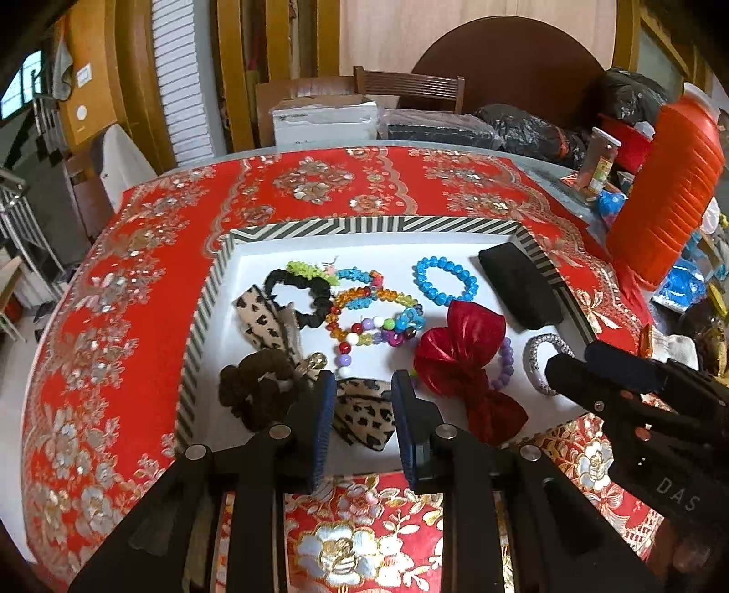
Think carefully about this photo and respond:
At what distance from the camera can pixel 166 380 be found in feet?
0.632

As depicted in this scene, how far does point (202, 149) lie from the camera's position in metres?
0.867

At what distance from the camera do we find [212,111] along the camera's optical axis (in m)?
0.806

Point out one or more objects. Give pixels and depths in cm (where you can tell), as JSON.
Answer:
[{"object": "bow", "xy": [460, 351], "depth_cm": 18.4}, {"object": "bench", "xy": [11, 275]}, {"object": "tray", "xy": [374, 225], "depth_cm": 27.9}]

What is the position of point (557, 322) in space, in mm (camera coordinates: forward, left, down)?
(225, -186, 16)

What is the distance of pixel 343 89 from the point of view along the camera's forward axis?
0.740m

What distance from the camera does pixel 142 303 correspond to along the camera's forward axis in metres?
0.245

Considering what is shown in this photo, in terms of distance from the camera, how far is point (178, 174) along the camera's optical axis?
0.436 m

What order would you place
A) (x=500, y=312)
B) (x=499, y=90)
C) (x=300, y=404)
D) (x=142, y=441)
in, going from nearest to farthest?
(x=300, y=404)
(x=142, y=441)
(x=500, y=312)
(x=499, y=90)

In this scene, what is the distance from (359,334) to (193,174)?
19.38 inches

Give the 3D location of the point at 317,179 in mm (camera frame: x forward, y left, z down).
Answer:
(413, 77, -204)

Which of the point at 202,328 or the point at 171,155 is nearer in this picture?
the point at 202,328

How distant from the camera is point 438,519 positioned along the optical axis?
0.139 metres

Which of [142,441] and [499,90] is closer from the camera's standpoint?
[142,441]

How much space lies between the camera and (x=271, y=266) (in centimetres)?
27.5

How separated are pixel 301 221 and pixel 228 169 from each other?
0.321 meters

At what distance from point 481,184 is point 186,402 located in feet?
1.665

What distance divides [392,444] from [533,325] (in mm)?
157
